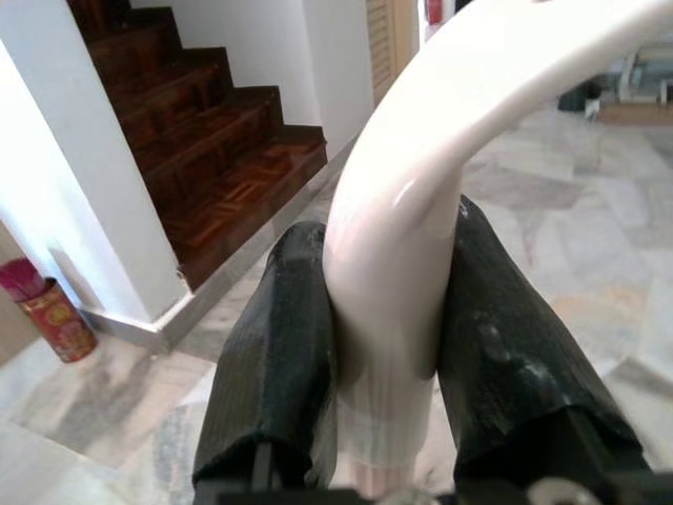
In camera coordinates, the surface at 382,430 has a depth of 8.9 centimeters.
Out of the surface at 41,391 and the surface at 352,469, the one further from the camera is the surface at 41,391.
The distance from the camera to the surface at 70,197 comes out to 87.4 centimeters.
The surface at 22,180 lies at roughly 92.0 centimeters from the camera.
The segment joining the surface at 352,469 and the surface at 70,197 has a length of 96.6 centimeters.
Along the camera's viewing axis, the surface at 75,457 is 89.6 centimeters out.
